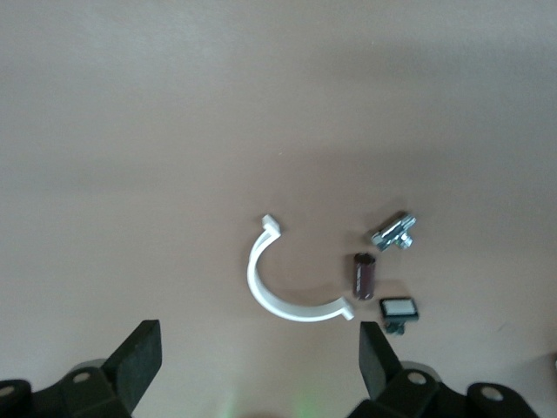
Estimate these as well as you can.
Q1. Relative to the metal fitting, is the gripper on the right or the left in this photo?
A: right B: left
A1. B

Q2. I need the image direction: is the metal fitting up or down from the white clip in this shot?
A: up B: down
A2. A

Q3. If the gripper wants to steer clear of the brown cylinder, which way should it move laterally?
A: right B: left
A3. B

Q4. Which horizontal direction does the white clip take toward the brown cylinder in this image, right or left?
A: right B: left
A4. A

Q5. Does the gripper overshoot the brown cylinder with its fingertips when it advances 40 centimetres in its pointing direction?
A: No B: Yes
A5. B

Q6. Would advancing the gripper 10 centimetres along its pointing direction carry the fingertips beyond the point level with the white clip?
A: No B: Yes
A6. A

